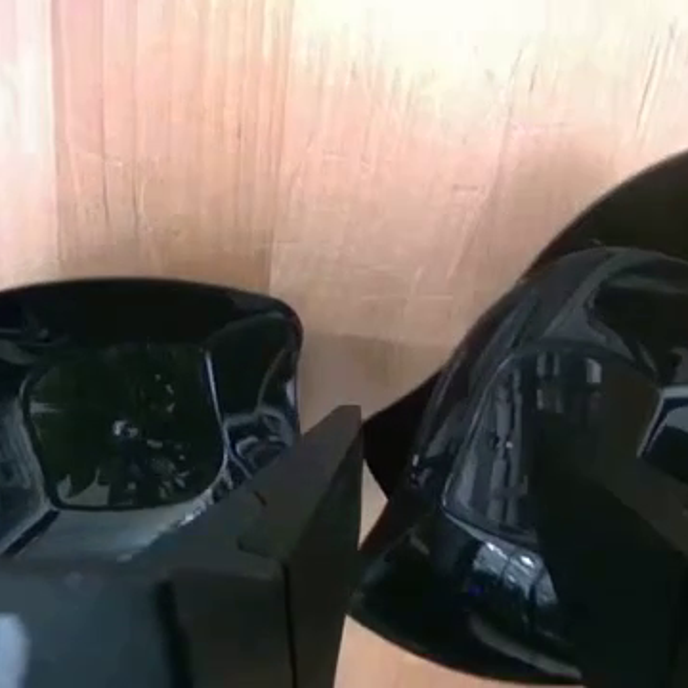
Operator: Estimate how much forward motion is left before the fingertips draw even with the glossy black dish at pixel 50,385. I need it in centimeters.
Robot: 2.4 cm
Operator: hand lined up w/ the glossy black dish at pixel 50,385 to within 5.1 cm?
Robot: no
